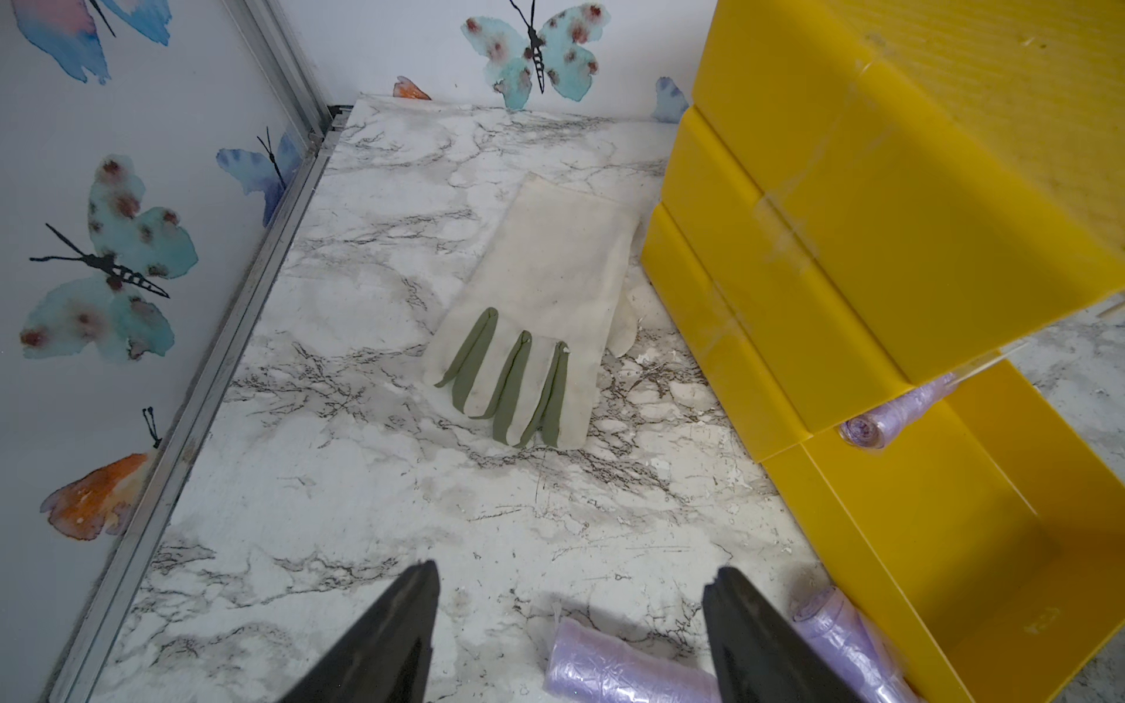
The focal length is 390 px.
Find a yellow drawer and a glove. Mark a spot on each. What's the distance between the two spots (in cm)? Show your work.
Yellow drawer: at (834, 369), depth: about 20.8 cm
Glove: at (517, 345), depth: about 33.4 cm
Gap in the image plane: about 18.3 cm
Depth gap = 33.4 - 20.8 = 12.6 cm
Distance = sqrt(gap in the image plane^2 + depth gap^2) = sqrt(18.3^2 + 12.6^2) = 22.2 cm
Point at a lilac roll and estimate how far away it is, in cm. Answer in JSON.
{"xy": [595, 669], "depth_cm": 23.0}
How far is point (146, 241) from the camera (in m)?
0.328
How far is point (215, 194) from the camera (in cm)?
38.4
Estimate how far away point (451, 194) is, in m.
0.416
